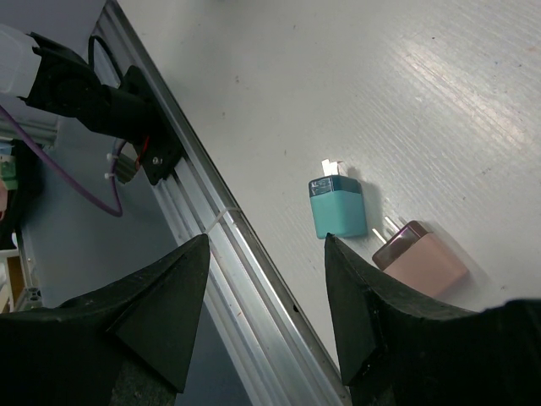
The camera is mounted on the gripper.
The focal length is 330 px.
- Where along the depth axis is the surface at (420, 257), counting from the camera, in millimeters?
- It's roughly 212 mm from the lens.
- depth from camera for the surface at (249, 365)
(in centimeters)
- Looks like 32 cm.
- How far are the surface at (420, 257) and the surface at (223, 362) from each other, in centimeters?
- It comes to 24 cm.
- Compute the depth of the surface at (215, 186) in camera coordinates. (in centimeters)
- Somewhere near 38 cm.
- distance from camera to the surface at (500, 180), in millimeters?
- Close to 210 mm.
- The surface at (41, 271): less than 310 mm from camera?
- no
